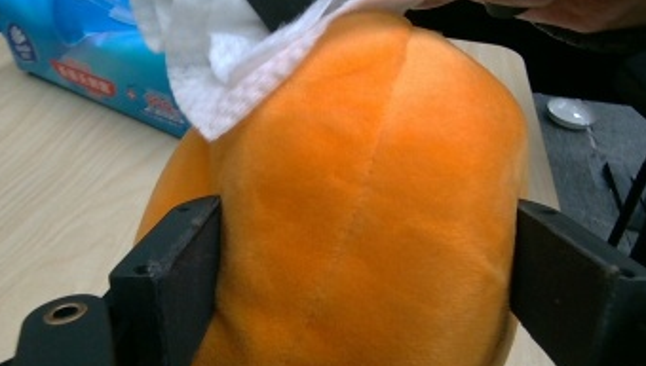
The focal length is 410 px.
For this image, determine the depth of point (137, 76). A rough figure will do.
It's 0.25 m away.
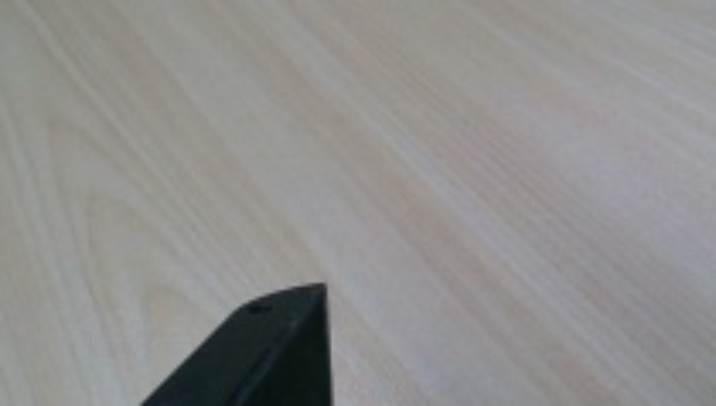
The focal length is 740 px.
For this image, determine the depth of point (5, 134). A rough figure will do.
It's 0.26 m away.
